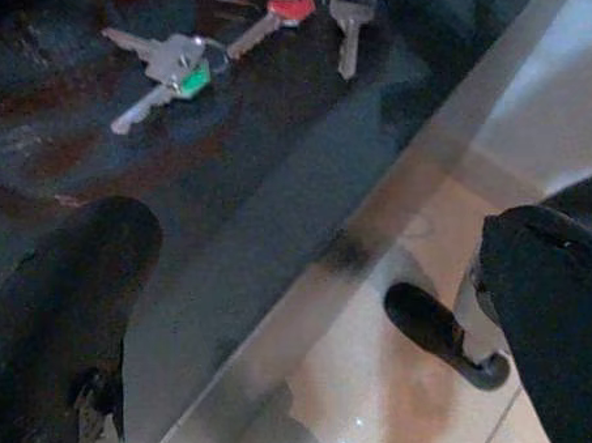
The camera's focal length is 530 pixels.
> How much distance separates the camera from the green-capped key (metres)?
0.23
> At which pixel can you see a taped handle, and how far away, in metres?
Not in this picture.
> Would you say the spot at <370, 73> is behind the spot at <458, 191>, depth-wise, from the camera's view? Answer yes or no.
No.
